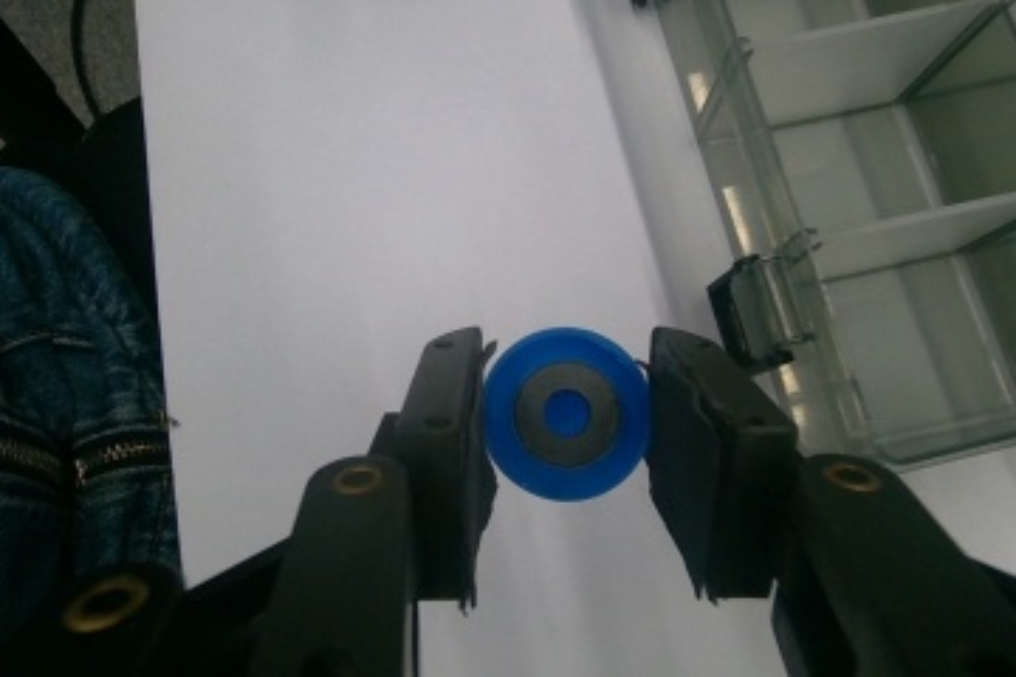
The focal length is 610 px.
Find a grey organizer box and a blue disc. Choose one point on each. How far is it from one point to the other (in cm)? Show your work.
Grey organizer box: at (901, 119), depth ~ 17.9 cm
Blue disc: at (574, 348), depth ~ 9.0 cm
Difference across the image ~ 12.5 cm
Depth difference = 17.9 - 9.0 = 8.9 cm
Straight-line distance = sqrt(difference across the image**2 + depth difference**2) = sqrt(12.5**2 + 8.9**2) = 15.3 cm
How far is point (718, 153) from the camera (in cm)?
16.4
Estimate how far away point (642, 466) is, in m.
0.160
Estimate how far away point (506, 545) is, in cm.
15.7
